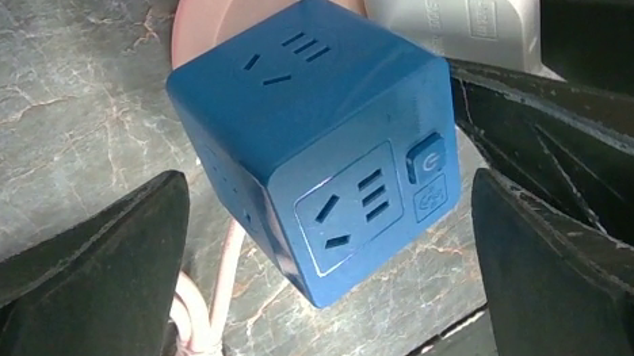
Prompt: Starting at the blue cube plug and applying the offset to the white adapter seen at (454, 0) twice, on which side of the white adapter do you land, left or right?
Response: right

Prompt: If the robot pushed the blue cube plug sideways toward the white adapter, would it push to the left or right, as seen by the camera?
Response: right

